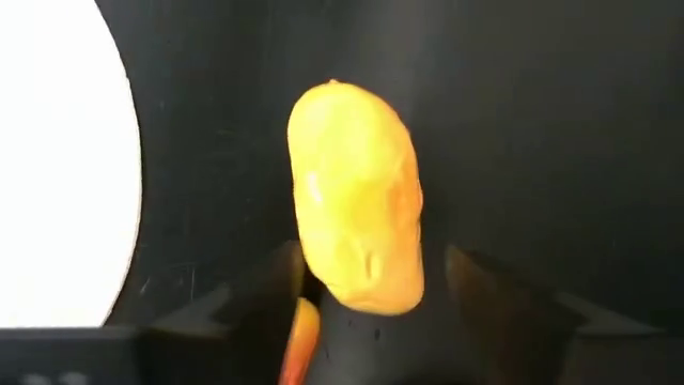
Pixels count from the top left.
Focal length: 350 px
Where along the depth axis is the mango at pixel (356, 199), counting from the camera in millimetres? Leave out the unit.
146
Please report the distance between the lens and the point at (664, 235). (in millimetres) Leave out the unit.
198
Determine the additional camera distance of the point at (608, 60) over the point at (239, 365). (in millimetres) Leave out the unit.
128
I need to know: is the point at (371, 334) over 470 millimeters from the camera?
No.
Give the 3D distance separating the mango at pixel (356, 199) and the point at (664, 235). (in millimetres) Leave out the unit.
188
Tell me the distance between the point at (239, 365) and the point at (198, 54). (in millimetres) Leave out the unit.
180
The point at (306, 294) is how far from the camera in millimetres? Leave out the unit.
204
